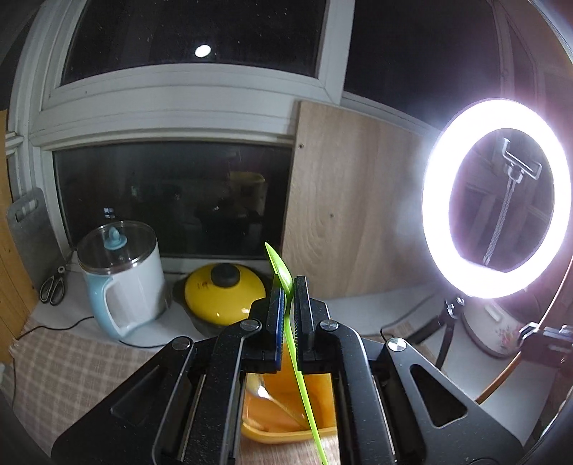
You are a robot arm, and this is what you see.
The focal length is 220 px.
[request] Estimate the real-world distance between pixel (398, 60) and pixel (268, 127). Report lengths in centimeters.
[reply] 39.1 centimeters.
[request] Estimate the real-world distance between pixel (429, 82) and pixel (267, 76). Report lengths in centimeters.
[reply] 46.4 centimeters.
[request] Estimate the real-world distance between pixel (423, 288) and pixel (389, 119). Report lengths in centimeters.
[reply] 50.3 centimeters.
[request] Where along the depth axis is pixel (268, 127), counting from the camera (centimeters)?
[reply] 36.3 centimeters.
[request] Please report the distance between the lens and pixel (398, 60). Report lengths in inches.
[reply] 15.0 inches.
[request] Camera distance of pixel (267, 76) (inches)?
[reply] 12.7 inches.
